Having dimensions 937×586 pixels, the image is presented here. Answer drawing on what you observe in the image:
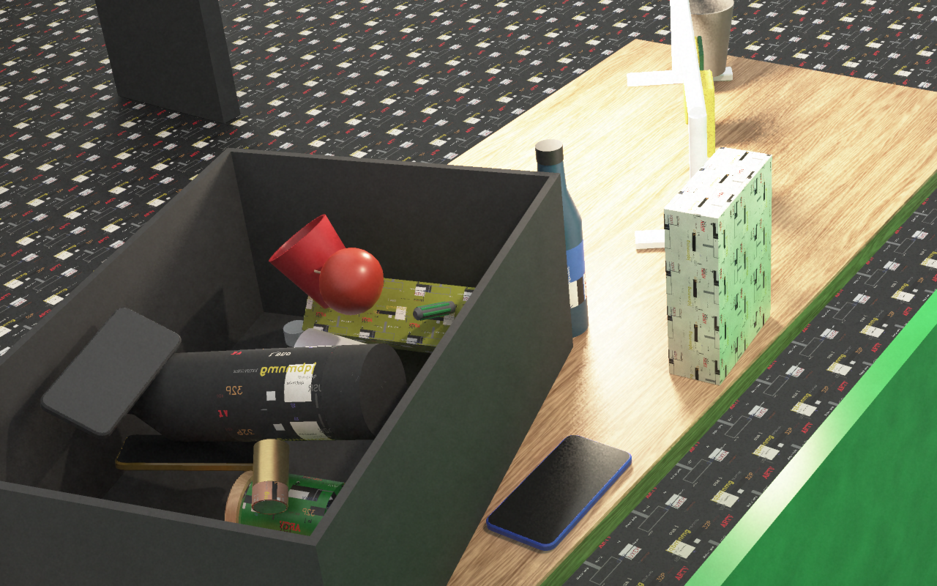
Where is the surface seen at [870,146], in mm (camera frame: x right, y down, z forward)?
(550, -201, 1989)

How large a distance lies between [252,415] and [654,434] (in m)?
0.42

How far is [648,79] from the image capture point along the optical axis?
2.23m

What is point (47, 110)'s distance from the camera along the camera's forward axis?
451.5cm

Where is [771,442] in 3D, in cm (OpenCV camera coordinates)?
(57.6, 28.4, 275.8)

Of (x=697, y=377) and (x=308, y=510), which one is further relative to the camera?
(x=697, y=377)

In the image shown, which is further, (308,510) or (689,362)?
(689,362)

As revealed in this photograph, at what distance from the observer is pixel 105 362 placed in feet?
4.52

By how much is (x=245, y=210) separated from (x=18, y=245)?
2.26 metres

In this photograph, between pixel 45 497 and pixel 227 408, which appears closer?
pixel 45 497

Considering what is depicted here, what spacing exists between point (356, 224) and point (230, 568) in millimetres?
616

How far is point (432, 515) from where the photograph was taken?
1.28 meters

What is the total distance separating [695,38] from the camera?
78.92 inches

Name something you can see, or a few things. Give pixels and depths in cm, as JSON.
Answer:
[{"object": "phone", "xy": [183, 455], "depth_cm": 140.6}]

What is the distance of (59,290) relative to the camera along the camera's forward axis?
11.604ft

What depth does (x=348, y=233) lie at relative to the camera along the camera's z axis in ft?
5.44

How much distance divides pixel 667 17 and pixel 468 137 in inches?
39.27

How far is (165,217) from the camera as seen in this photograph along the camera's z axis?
5.065ft
